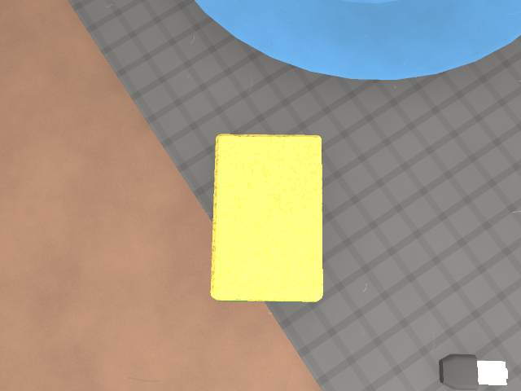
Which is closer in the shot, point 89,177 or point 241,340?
point 241,340

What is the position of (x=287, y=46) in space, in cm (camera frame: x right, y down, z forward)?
(1.5, -8.5, 34.3)

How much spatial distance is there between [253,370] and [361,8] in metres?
0.218

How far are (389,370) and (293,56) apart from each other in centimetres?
17.8

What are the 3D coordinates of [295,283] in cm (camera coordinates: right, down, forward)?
(1.7, 4.4, 30.5)

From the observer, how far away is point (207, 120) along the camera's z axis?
353 mm

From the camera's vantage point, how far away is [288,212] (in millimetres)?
313

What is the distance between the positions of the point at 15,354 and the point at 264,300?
0.453ft

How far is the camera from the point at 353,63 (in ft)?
1.115

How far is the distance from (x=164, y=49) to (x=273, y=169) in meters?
0.107

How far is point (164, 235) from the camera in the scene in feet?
1.114

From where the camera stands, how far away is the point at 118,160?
13.78 inches

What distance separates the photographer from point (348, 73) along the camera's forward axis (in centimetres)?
33.6

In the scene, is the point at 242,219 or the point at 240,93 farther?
the point at 240,93

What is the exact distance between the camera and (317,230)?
0.311 meters

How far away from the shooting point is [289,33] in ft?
1.141

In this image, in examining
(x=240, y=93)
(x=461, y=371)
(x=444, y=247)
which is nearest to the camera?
(x=461, y=371)

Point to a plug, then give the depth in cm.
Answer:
(470,372), 30.8 cm
